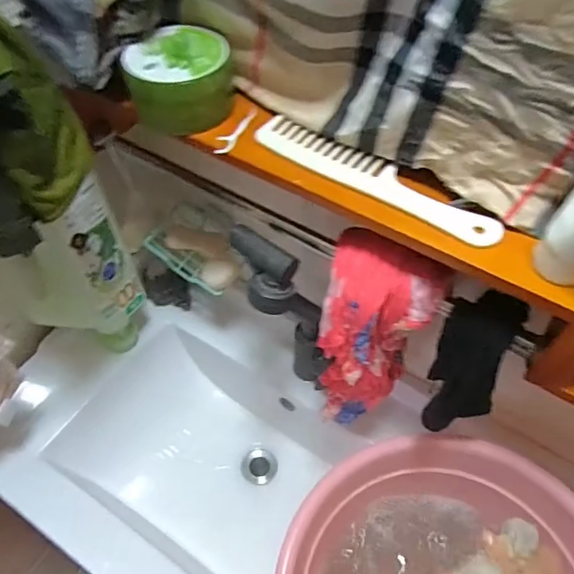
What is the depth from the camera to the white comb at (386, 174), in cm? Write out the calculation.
Edges: (261, 126), (503, 239)
Actual span across the view ≈ 23.4 cm
Span in pixels = sqrt((503 - 261)^2 + (239 - 126)^2) = 267 px
Focal length ≈ 480 px
Depth = focal length * actual span / span in pixels = 480 * 23.4 / 267 = 42.1 cm
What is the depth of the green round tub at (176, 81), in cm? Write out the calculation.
Edges: (120, 69), (233, 69)
Actual span across the view ≈ 10.8 cm
Span in pixels = 233 - 120 = 113 px
Depth = focal length * actual span / span in pixels = 480 * 10.8 / 113 = 45.9 cm
